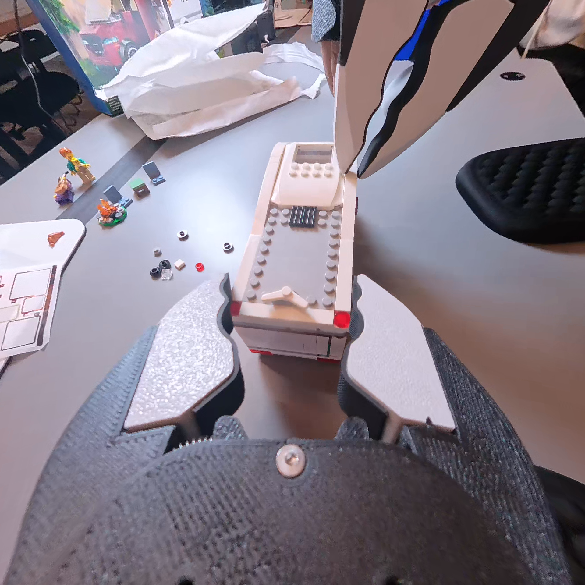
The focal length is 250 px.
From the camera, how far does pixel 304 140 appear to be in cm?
34.9

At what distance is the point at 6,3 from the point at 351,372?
2.43 meters

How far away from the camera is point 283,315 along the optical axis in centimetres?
12.3

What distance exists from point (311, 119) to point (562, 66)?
2.629 ft

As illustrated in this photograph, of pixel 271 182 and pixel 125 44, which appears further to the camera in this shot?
pixel 125 44

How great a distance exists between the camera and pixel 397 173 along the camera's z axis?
0.959ft

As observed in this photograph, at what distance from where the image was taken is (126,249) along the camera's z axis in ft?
0.86

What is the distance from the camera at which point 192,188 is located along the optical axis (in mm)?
312

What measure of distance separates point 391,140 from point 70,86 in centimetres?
233.3

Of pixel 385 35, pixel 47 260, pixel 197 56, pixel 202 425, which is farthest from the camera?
pixel 197 56

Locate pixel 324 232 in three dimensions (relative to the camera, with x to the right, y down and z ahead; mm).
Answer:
(19, -37, 150)

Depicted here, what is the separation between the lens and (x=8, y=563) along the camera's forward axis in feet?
0.45

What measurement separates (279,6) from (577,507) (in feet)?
4.53

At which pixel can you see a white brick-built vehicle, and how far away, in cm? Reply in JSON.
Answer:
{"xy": [300, 253], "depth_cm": 14.3}

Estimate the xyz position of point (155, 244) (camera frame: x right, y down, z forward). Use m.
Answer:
(-0.147, -0.052, 0.264)

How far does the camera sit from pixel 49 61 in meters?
1.56

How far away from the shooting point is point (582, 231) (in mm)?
210

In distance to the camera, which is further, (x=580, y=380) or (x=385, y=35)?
(x=580, y=380)
